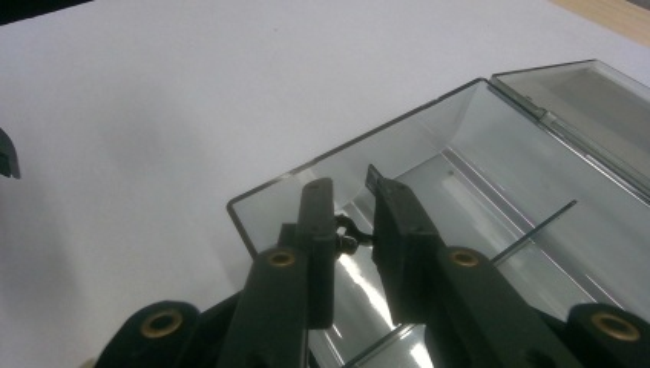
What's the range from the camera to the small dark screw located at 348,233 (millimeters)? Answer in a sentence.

The camera is separated from the small dark screw located at 348,233 by 96 millimeters.

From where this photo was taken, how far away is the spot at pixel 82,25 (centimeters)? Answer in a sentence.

From the lens, the spot at pixel 82,25 is about 25.6 centimeters away.

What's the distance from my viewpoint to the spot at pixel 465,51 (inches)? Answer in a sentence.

The z-distance from the camera to the spot at pixel 465,51 is 9.1 inches.

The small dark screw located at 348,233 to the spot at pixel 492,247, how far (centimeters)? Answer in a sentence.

The distance from the small dark screw located at 348,233 to the spot at pixel 492,247 is 8.9 centimeters.

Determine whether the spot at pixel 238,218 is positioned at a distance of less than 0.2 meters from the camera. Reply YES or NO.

YES

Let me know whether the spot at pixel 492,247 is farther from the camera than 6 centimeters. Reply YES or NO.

YES

